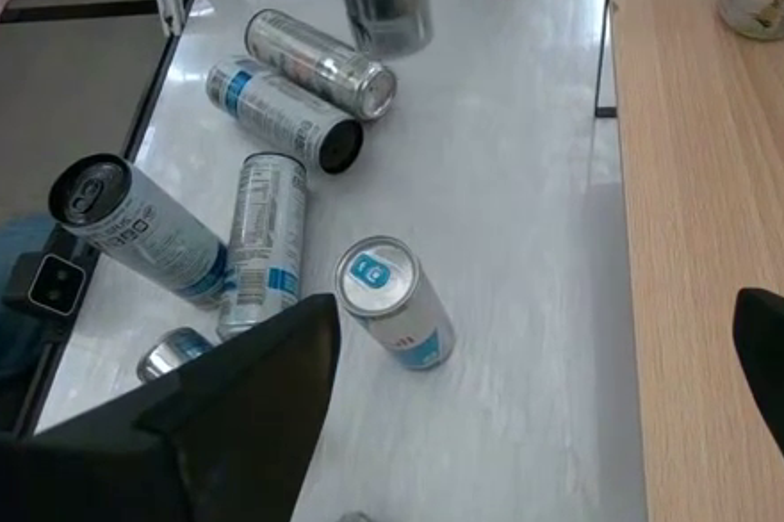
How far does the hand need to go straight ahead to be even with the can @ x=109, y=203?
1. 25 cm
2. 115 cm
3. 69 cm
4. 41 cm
1. 25 cm
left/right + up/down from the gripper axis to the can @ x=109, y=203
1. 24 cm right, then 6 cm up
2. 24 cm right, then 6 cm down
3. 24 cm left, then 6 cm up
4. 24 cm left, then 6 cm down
4. 24 cm left, then 6 cm down
